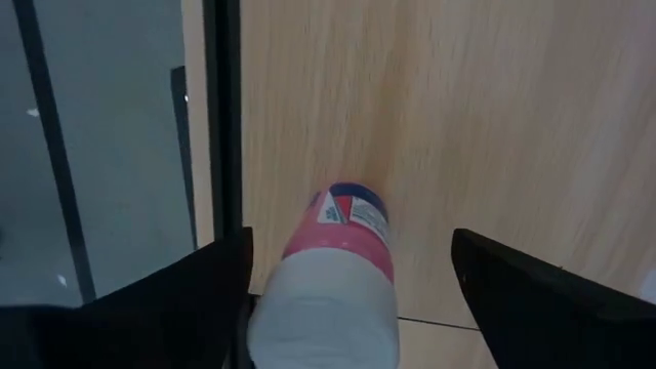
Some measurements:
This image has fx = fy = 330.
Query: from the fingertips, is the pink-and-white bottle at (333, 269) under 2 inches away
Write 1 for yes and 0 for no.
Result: 1
